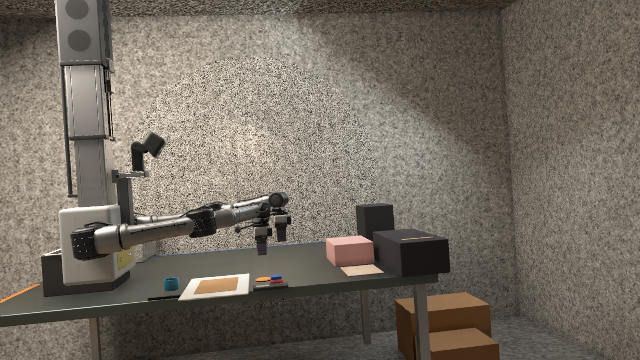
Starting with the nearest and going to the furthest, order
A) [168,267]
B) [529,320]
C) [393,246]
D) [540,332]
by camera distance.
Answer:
1. [393,246]
2. [168,267]
3. [540,332]
4. [529,320]

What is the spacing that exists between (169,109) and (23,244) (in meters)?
1.435

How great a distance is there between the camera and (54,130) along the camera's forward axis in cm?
335.4

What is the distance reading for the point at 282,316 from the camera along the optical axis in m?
3.581

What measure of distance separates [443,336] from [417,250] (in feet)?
3.482

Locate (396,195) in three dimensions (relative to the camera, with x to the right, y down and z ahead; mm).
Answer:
(622, 126, 3714)

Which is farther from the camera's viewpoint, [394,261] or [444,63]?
[444,63]

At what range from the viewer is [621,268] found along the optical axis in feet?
8.997

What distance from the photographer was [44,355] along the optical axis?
3.339m

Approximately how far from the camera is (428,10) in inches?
146.47

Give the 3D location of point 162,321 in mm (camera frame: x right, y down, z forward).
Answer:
(-1192, 1071, 3455)

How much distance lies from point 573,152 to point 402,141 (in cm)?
122.6

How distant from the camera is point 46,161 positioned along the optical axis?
334.6 centimetres

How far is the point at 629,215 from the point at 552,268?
0.866 meters

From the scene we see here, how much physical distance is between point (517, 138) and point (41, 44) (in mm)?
3731

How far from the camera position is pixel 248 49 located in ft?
11.654

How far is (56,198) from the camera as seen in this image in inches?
132.06

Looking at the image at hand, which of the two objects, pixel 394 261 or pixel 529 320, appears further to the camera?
pixel 529 320

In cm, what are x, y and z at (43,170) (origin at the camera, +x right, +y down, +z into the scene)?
(-202.4, -7.0, 334.3)

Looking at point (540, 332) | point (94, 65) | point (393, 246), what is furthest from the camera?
point (540, 332)

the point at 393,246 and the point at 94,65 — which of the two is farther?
the point at 393,246

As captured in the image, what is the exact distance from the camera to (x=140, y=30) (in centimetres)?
344.1

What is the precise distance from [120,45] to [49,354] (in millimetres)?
2338
